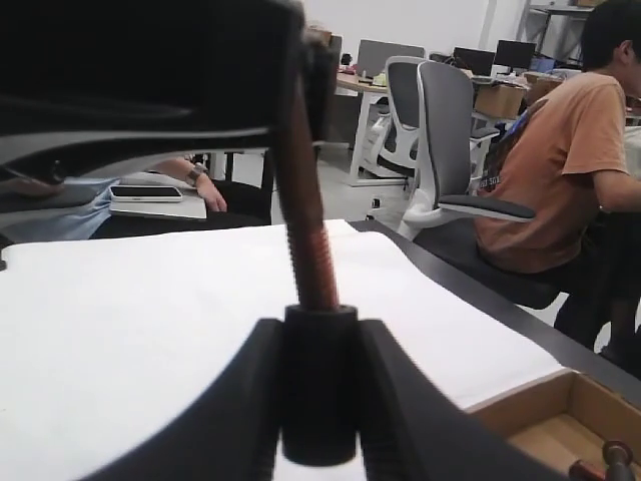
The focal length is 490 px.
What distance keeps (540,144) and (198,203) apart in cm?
88.2

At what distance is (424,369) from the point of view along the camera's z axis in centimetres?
46.2

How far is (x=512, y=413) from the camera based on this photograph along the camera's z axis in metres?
0.39

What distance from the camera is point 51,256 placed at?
568 millimetres

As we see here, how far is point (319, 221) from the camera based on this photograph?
0.356ft

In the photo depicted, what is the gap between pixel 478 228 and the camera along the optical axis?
150.9 centimetres

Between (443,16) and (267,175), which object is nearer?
(267,175)

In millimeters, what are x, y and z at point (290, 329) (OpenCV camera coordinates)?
(-7, 25, 109)

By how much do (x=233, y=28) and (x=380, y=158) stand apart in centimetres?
278.6

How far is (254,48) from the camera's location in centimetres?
8.3

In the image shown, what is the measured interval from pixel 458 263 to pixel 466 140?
463mm

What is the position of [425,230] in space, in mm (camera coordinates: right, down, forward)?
(354, 43, 1670)

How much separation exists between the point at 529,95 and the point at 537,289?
225.4cm

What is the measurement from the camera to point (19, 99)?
79 millimetres

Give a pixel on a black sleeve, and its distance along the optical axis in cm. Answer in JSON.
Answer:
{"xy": [318, 385], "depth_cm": 10.4}

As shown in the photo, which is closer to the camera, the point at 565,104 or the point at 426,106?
the point at 565,104

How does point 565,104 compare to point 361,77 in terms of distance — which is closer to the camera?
point 565,104

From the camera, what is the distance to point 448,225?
175.1 centimetres
